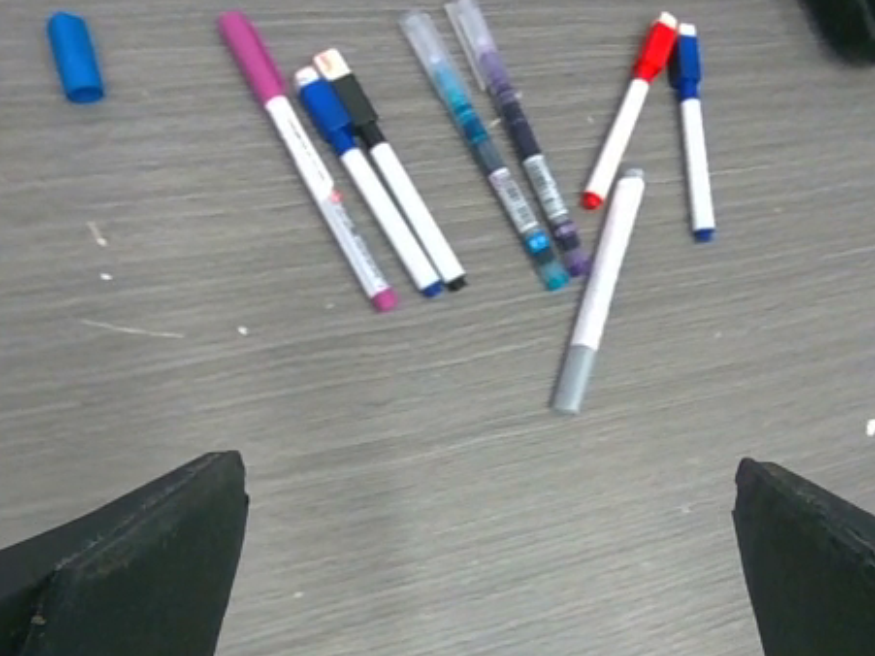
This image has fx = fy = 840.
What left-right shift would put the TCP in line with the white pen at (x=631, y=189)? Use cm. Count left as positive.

-6.3

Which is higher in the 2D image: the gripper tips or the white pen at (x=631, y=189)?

The white pen at (x=631, y=189).

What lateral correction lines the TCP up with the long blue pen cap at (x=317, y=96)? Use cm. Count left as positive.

+7.5

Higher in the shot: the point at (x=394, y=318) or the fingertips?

The point at (x=394, y=318).

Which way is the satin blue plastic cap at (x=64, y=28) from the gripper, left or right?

left

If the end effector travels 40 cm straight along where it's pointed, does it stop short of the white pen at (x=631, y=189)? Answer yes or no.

No.

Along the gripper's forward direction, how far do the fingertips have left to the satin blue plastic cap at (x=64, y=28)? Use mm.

231

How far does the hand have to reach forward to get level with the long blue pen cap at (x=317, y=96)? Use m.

0.234

